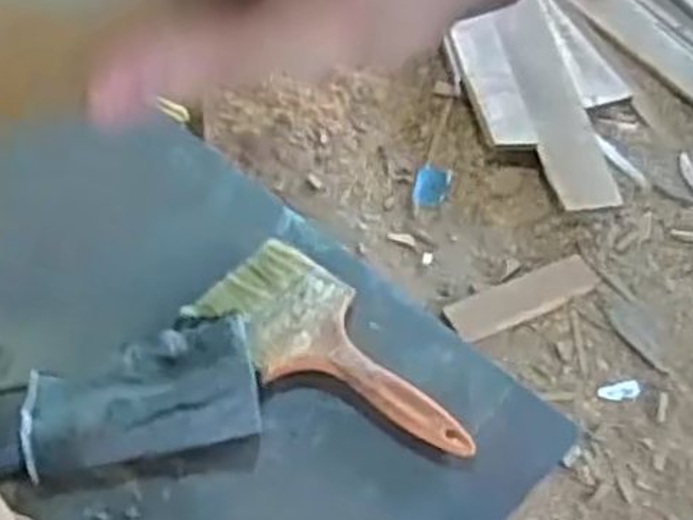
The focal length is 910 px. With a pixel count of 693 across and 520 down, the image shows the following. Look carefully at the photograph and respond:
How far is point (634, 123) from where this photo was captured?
1.873 m

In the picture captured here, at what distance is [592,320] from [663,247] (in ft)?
0.809

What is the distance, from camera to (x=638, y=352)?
150.4cm

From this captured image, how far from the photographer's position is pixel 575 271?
1.632m

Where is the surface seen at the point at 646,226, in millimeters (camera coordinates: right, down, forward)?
(569, -63, 1713)

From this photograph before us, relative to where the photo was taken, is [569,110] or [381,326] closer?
[381,326]

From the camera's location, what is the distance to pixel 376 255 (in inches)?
64.58

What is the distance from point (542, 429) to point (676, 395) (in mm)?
1018

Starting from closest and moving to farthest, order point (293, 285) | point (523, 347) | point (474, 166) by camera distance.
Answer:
1. point (293, 285)
2. point (523, 347)
3. point (474, 166)

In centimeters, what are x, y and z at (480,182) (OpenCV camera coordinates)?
(26.1, -15.2, 177.2)

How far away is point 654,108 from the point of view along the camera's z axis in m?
1.894

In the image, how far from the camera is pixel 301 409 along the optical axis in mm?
538

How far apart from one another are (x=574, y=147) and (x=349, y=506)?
4.612 ft

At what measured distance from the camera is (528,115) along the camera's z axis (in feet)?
5.840

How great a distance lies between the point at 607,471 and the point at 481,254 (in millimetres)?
466

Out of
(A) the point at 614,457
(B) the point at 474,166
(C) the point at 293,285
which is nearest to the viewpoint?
(C) the point at 293,285

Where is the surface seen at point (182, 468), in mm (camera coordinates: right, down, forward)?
(-92, 117, 509)

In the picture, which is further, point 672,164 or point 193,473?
point 672,164

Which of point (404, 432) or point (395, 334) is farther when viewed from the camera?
point (395, 334)

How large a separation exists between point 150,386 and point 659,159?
1.542 metres

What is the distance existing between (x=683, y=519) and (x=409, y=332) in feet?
3.036

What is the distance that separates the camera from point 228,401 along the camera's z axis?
51.0 cm

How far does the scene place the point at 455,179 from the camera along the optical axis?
5.788 feet
